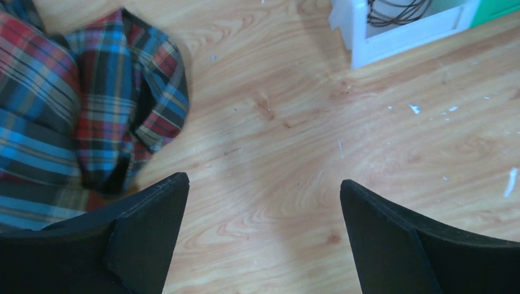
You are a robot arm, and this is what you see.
Is the white bin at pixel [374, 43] less than 10 cm from the gripper's fingertips?
=> no
Give me the side offset to the plaid cloth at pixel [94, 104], measured from the fingertips. Measure in cm. Tell me briefly.
=> 15.8 cm to the left, roughly.
What forward advance puts the fingertips level with the plaid cloth? Measure in cm. Tell me briefly.
=> 10.3 cm in the pointing direction.
